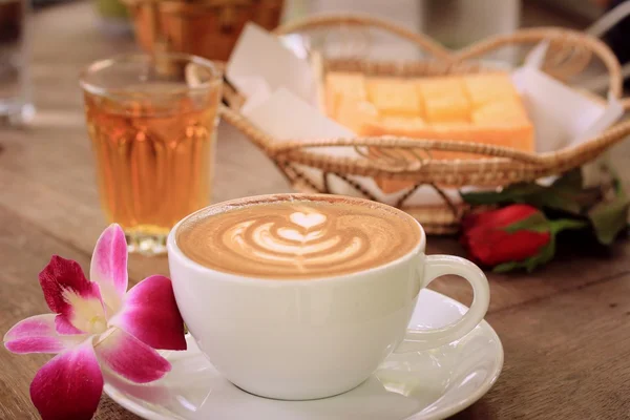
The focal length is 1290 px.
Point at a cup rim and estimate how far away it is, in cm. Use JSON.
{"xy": [290, 281], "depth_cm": 45.1}
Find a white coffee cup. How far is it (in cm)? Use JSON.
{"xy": [315, 320], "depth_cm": 45.7}
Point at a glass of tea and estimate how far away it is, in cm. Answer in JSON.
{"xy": [152, 140], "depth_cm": 66.9}
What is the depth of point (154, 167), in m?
0.677
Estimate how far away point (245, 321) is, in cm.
45.9
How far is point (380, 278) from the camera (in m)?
0.459
